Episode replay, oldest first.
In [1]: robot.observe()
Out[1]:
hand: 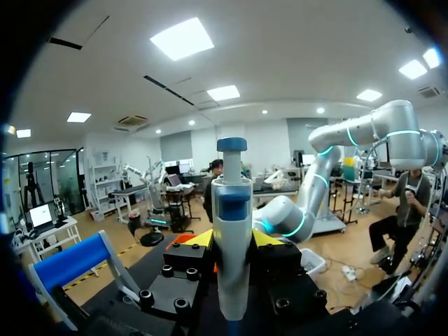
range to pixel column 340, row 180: 2.0 metres.
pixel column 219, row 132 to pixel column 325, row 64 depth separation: 3.7 metres.
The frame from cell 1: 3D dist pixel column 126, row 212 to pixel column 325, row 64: 5.8 metres.
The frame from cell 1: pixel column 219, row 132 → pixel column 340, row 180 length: 4.3 metres.
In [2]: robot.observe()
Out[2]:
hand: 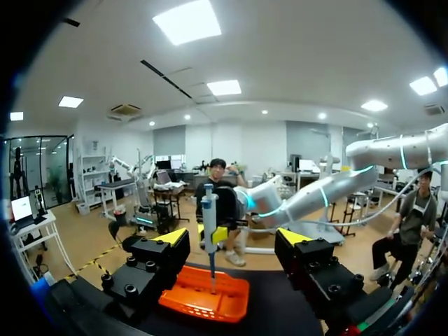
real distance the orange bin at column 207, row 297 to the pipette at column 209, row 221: 0.3 metres.
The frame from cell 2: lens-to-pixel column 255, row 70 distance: 2.0 metres.
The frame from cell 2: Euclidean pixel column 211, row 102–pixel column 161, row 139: 3.2 metres.
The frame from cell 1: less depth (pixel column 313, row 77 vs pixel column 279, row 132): Pixel column 313, row 77.
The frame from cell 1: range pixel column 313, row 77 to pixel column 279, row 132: 2.9 metres.
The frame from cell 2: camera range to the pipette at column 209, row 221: 0.3 metres.
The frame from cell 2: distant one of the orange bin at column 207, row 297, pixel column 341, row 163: Pixel column 341, row 163.
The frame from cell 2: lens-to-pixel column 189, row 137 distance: 5.3 metres.
